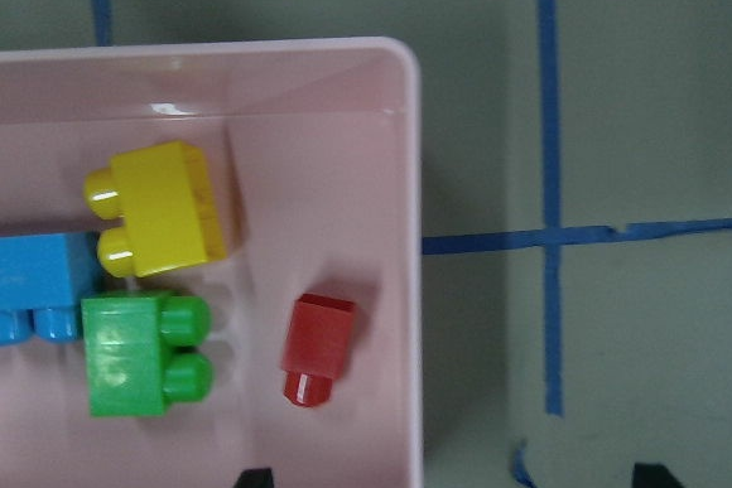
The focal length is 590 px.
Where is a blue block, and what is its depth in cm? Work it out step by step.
Pixel: (48, 271)
Opposite edges: (47, 235), (53, 341)
Apparent span = √((53 - 47)² + (341 - 235)²) = 106 px
Physical span ≈ 5.6 cm
Depth = focal length × physical span / apparent span = 590 × 5.6 / 106 = 31.2 cm
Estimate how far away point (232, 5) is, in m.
0.319
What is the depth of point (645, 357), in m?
0.337
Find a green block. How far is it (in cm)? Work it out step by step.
Pixel: (141, 372)
Opposite edges: (145, 292), (148, 416)
Apparent span = √((148 - 145)² + (416 - 292)²) = 124 px
Physical span ≈ 6.5 cm
Depth = focal length × physical span / apparent span = 590 × 6.5 / 124 = 30.9 cm
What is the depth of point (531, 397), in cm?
34.0
